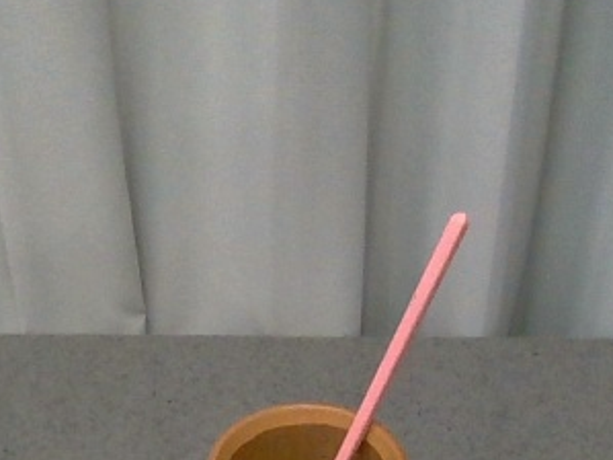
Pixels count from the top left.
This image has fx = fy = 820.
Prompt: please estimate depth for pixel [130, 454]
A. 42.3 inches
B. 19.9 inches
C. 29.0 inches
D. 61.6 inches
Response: B. 19.9 inches

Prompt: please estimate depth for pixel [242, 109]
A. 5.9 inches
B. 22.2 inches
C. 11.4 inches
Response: B. 22.2 inches

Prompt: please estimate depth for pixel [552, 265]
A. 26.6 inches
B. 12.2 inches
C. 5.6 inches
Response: A. 26.6 inches

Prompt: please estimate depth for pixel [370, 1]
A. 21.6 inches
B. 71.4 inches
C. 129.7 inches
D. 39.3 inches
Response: A. 21.6 inches

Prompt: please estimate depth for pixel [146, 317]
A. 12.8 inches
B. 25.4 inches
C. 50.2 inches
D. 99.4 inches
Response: B. 25.4 inches

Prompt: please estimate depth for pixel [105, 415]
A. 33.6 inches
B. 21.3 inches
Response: B. 21.3 inches

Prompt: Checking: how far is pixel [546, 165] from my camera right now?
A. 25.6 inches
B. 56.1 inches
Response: A. 25.6 inches

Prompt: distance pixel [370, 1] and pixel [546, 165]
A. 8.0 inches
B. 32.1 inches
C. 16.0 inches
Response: A. 8.0 inches

